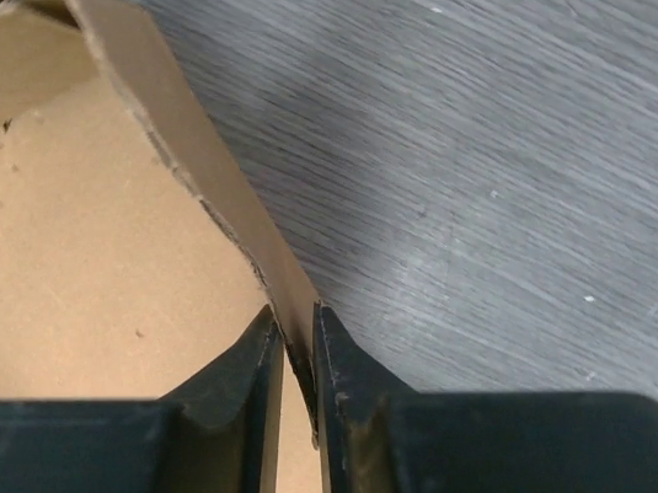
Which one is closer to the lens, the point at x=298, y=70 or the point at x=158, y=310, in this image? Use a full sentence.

Between the point at x=298, y=70 and the point at x=158, y=310, the one closer to the camera is the point at x=298, y=70.

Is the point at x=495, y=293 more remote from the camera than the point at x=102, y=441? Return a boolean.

true

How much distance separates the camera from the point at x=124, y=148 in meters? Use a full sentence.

The camera sees the point at x=124, y=148 at a depth of 0.157 m.

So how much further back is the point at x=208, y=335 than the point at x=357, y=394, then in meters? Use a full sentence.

Relative to the camera, the point at x=208, y=335 is deeper than the point at x=357, y=394 by 0.103 m.

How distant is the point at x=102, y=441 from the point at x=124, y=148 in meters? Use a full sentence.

The distance separating the point at x=124, y=148 and the point at x=102, y=441 is roughly 0.143 m.

